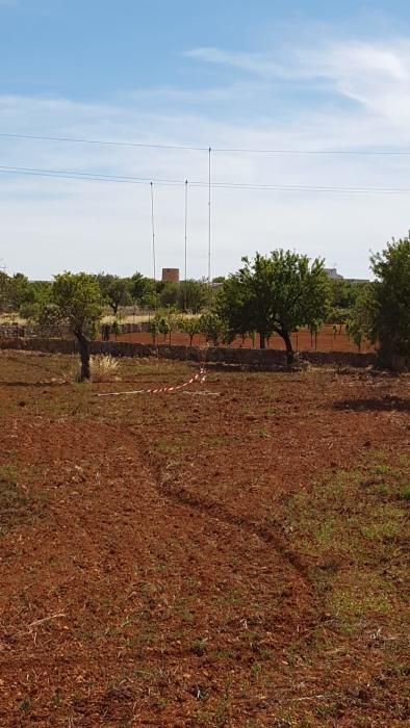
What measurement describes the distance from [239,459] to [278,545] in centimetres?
510

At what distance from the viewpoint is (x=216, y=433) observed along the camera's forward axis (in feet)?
56.5

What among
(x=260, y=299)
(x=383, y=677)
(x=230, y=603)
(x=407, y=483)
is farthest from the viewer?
(x=260, y=299)

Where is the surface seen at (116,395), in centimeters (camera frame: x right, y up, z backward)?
(-285, -102, -2397)

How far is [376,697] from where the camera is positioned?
5.62m

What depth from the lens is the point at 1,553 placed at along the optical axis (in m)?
9.21

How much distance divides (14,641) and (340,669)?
2.92m

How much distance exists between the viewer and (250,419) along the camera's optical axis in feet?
63.0

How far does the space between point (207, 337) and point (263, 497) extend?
117 ft

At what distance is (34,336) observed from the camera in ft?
169

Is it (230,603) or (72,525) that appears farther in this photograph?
(72,525)

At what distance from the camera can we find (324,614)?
7250 millimetres

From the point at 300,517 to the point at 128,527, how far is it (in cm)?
238

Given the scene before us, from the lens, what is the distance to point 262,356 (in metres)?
36.2

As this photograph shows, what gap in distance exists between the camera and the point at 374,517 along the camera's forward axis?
1038 centimetres

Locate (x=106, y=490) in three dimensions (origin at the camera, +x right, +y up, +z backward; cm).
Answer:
(-159, -205, -1214)

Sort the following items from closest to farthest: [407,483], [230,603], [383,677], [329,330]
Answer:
[383,677] < [230,603] < [407,483] < [329,330]

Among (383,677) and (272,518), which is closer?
(383,677)

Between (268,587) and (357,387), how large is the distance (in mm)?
18995

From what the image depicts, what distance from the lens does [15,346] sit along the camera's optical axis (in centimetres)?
4606

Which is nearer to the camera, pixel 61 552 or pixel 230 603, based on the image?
pixel 230 603

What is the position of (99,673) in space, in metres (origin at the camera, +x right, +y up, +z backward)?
(-0.86, -2.51, -6.08)

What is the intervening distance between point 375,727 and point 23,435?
40.6ft
